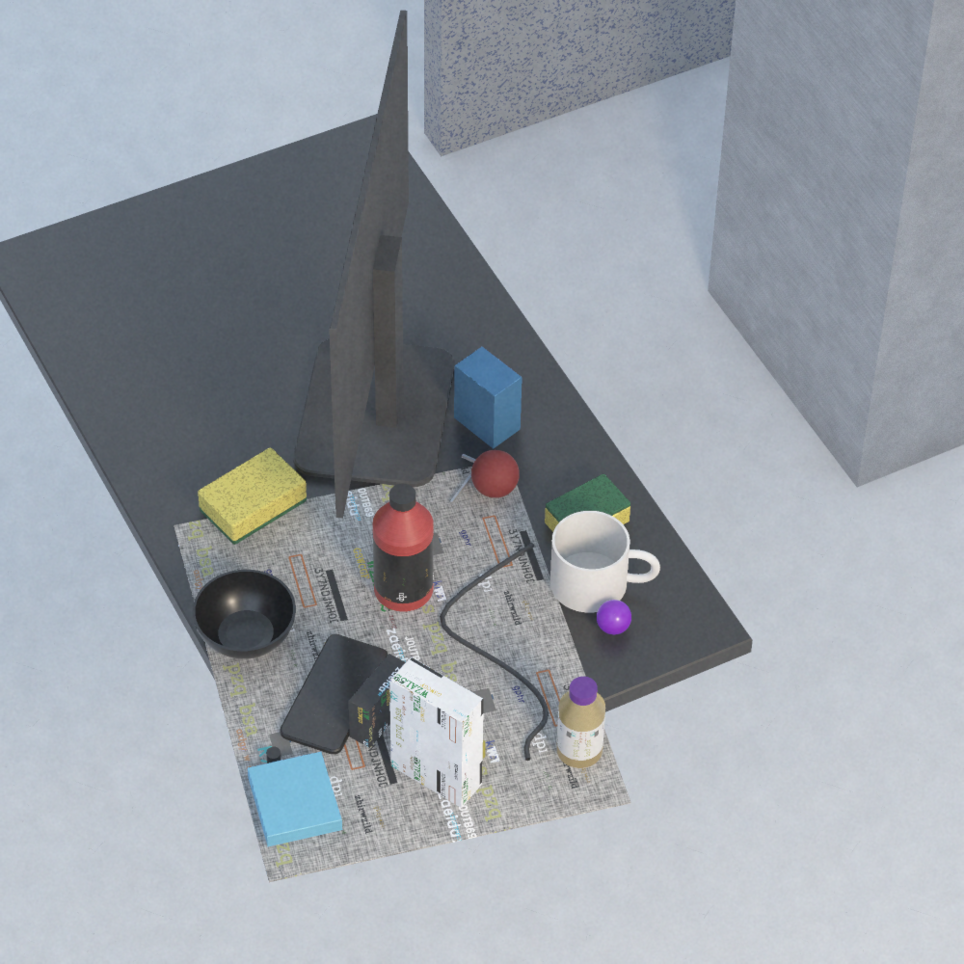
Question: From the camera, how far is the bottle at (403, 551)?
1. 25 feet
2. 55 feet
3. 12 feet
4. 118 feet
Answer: 3. 12 feet

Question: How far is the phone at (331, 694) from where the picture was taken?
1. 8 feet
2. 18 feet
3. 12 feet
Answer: 3. 12 feet

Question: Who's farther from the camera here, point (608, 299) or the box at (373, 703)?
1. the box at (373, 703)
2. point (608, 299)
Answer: 2. point (608, 299)

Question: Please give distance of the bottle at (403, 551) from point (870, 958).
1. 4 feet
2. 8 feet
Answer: 1. 4 feet

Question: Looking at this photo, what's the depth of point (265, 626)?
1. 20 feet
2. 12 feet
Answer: 2. 12 feet

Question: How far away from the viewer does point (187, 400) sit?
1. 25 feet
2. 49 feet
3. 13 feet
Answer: 3. 13 feet

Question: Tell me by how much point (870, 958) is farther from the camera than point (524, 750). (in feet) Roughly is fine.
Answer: 3 feet

